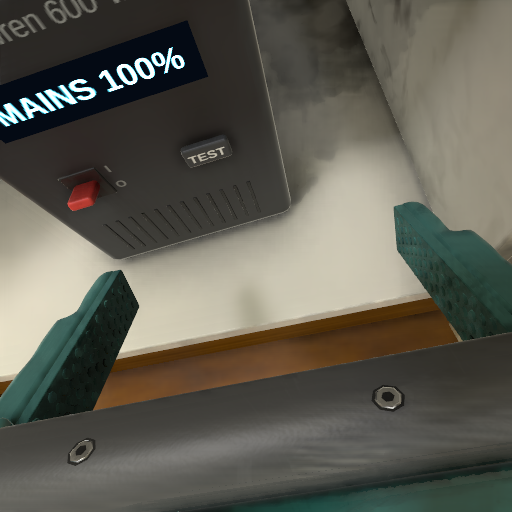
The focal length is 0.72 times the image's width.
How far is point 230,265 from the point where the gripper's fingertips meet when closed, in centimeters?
13.3

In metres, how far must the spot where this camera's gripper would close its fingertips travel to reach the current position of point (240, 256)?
0.13

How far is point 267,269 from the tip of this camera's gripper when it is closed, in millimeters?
125

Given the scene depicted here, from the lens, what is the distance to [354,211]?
282 mm

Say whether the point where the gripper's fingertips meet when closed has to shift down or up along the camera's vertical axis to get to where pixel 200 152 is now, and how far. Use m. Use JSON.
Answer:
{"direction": "up", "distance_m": 0.057}

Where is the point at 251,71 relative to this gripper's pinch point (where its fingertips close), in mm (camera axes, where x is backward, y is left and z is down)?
(-16, 3, -85)

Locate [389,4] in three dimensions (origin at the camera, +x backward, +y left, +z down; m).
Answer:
(-0.263, -0.094, -0.178)

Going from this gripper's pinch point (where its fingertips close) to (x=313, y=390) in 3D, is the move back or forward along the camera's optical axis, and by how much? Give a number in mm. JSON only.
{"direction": "back", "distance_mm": 92}

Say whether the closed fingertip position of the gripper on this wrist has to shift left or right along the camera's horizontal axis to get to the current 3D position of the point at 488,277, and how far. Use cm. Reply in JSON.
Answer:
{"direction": "right", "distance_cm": 5.7}

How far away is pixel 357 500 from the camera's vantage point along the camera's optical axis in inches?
1.76

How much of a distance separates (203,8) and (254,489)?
0.506 ft

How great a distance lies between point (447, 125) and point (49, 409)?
23.5 centimetres

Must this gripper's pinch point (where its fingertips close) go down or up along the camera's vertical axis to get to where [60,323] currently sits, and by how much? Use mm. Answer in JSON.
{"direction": "down", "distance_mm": 21}

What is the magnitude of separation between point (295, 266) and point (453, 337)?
16.3cm

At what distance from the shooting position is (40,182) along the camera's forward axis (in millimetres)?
201

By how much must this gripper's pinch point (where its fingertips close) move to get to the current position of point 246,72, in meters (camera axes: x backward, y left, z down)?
(-0.015, 0.005, -0.084)

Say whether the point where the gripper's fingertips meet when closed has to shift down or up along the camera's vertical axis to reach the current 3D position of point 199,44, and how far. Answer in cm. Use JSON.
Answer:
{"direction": "up", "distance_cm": 8.8}

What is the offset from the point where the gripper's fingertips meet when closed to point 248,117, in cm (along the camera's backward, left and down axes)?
(-3.9, 0.4, -7.3)

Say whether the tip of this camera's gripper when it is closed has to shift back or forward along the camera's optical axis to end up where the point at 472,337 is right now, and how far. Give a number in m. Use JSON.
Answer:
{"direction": "back", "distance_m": 0.057}

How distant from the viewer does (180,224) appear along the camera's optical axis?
267 millimetres
